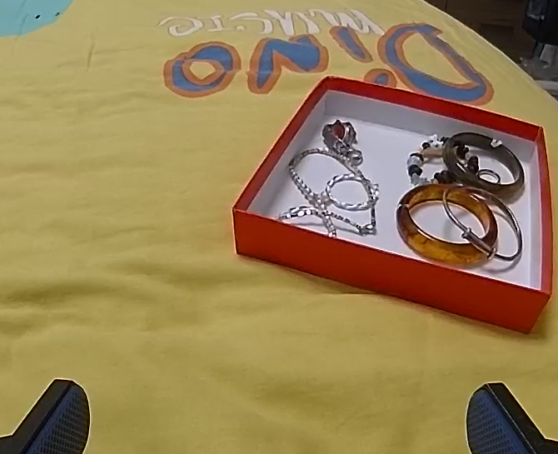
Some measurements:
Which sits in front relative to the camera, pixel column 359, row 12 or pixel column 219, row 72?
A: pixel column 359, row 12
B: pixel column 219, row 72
B
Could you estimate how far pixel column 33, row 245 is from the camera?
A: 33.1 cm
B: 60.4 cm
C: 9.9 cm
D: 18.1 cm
A
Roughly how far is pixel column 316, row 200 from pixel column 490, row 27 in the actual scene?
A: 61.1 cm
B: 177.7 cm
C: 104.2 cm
B
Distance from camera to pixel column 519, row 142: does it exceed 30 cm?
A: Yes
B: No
A
